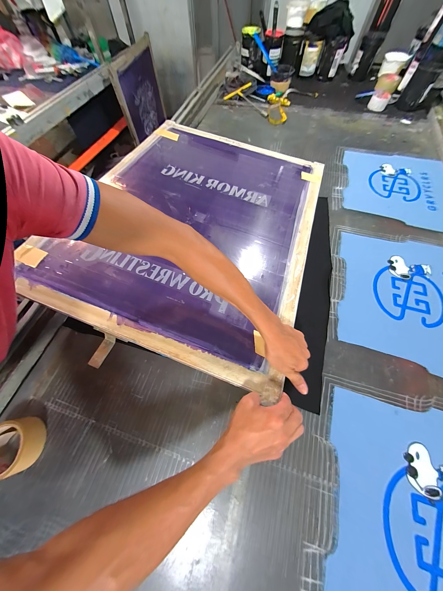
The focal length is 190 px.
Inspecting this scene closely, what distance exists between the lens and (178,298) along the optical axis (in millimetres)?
432

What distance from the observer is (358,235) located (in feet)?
2.027

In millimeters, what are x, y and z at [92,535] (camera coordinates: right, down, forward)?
(-148, 275, 214)

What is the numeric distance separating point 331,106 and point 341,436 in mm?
1444

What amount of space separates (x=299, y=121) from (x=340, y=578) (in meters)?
1.378

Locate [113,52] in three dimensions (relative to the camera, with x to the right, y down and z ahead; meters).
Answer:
(-0.663, -1.488, 1.141)

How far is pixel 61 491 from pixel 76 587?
0.255 m

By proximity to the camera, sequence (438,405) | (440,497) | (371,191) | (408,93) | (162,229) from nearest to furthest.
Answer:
(162,229)
(440,497)
(438,405)
(371,191)
(408,93)

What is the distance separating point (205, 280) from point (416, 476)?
1.804 ft

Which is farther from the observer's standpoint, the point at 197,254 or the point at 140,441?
the point at 140,441

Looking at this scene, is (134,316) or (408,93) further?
(408,93)

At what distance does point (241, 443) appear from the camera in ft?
0.907

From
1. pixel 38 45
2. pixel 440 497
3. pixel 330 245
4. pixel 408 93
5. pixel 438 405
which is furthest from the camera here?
pixel 38 45

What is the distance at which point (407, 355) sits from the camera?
1.492 feet

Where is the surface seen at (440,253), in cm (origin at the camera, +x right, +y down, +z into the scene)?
(67.9, -13.2, 57.6)

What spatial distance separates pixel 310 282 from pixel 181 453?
0.543 m

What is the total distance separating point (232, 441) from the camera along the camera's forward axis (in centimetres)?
27.6

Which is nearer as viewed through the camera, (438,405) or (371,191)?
(438,405)

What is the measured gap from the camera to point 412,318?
494mm

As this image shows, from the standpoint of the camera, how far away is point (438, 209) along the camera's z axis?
2.144ft

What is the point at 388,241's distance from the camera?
0.605m

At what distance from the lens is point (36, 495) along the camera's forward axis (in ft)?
1.158

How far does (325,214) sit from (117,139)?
2.118m
